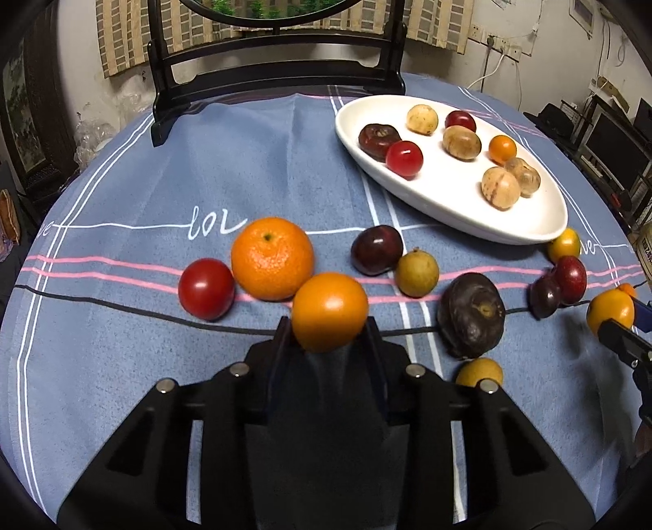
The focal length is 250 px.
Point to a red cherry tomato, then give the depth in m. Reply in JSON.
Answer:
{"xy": [207, 288], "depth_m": 0.111}

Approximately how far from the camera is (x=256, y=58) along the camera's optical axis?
708 millimetres

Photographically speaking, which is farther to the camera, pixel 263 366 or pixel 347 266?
pixel 347 266

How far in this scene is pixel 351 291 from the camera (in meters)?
0.106

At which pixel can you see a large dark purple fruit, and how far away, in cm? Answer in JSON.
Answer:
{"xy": [472, 315], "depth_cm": 11.0}

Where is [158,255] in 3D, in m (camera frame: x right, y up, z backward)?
(-0.114, 0.002, -0.144)

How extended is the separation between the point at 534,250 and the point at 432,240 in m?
0.113

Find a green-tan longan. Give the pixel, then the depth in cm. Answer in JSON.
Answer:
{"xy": [417, 273], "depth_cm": 12.5}

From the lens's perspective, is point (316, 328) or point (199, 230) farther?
point (199, 230)

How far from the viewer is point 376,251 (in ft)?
0.441

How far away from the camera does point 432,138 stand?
0.252 metres

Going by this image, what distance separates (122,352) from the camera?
101 millimetres

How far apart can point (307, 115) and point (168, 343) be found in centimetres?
27.6

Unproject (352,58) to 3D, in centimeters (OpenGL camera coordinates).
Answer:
(10.3, 77.6, -74.3)

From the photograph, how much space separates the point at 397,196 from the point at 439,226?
3.7 centimetres

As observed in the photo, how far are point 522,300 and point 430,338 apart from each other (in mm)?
84

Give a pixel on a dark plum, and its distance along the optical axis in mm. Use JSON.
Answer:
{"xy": [377, 250], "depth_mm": 134}

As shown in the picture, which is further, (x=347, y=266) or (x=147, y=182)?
(x=147, y=182)

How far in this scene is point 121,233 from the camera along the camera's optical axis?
152 millimetres

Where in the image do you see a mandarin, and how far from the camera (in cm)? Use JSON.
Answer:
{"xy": [272, 258], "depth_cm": 11.7}

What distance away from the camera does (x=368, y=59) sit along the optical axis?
0.742 metres

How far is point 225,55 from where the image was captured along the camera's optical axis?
669 mm
